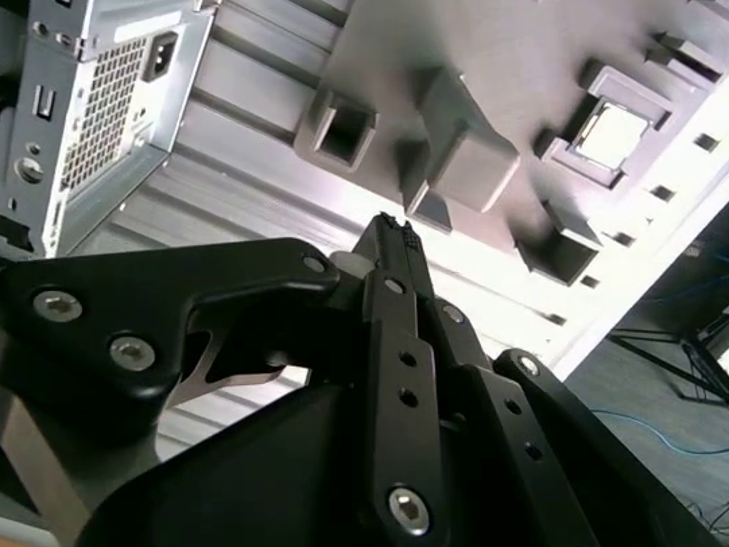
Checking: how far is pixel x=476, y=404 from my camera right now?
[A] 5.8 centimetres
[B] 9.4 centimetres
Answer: B
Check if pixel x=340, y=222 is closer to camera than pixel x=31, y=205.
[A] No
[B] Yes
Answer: A
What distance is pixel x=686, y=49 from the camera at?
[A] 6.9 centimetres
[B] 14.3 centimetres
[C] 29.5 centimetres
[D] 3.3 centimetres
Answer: C
